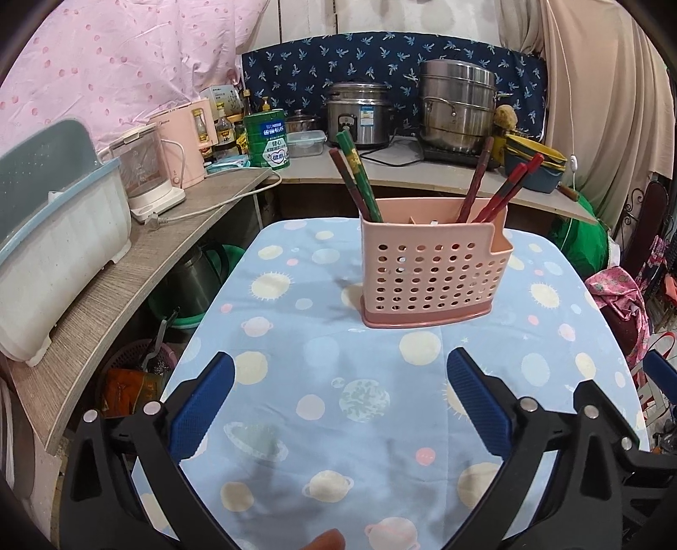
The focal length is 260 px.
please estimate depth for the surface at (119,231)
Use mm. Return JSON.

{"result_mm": 341}

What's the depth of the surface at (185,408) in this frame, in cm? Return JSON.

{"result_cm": 6.6}

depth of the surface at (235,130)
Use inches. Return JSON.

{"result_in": 34.2}

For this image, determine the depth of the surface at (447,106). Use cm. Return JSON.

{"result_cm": 63.6}

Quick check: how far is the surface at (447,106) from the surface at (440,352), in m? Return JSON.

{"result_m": 0.744}

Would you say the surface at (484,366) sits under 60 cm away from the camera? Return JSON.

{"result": true}

